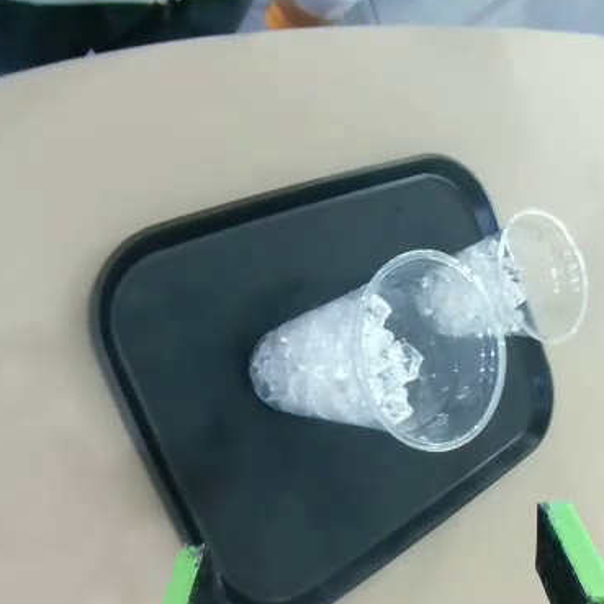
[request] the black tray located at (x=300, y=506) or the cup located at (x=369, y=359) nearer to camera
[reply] cup
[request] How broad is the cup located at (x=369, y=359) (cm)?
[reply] 11
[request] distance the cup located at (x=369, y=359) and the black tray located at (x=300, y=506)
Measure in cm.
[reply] 18
